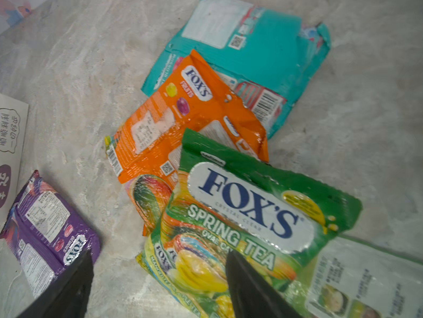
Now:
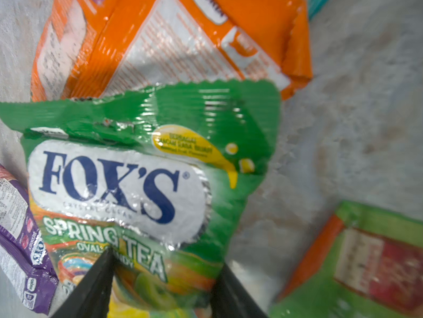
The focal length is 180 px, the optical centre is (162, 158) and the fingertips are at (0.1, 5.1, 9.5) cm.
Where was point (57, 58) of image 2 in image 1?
[151, 130]
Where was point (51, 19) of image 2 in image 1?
[149, 110]
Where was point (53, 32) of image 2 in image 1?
[151, 117]
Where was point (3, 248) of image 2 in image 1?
[35, 250]
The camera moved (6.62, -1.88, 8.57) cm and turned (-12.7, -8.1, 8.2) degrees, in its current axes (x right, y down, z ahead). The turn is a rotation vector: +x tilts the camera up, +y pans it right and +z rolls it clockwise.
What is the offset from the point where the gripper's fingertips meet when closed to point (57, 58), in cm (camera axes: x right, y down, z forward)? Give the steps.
Same point in image 1: (151, 130)
Lens distortion: small
Corrected for the turn = (151, 130) rotated by (12.7, 8.1, -8.2) degrees = (170, 87)
Shift in x = 170 − 57 = 113 px
Pixels from centre = 170 − 162 = 8 px
Depth = (focal length × move right − pixels from centre × move ahead) ÷ shift = (180 × 6.62 − 8 × 8.57) ÷ 113 = (1191.6 − 68.56) ÷ 113 = 1123.04 ÷ 113 = 9.9 cm
Right of the camera ≈ -5.8 cm
Down from the camera ≈ -5.1 cm
From the fingertips = (right, down, depth) − fingertips = (-5.8, -5.1, 9.9) − (0.1, 5.1, 9.5) = (-5.9, -10.2, 0.4) cm
Between the fingers? no
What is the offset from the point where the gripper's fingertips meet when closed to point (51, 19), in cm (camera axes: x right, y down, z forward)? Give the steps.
Same point in image 1: (149, 110)
Lens distortion: small
Corrected for the turn = (149, 110) rotated by (12.7, 8.1, -8.2) degrees = (164, 65)
Shift in x = 164 − 51 = 113 px
Pixels from centre = 164 − 162 = 2 px
Depth = (focal length × move right − pixels from centre × move ahead) ÷ shift = (180 × 6.62 − 2 × 8.57) ÷ 113 = (1191.6 − 17.14) ÷ 113 = 1174.46 ÷ 113 = 10.4 cm
Right of the camera ≈ -6.4 cm
Down from the camera ≈ -7.5 cm
From the fingertips = (right, down, depth) − fingertips = (-6.4, -7.5, 10.4) − (0.1, 5.1, 9.5) = (-6.5, -12.6, 0.9) cm
Between the fingers? no
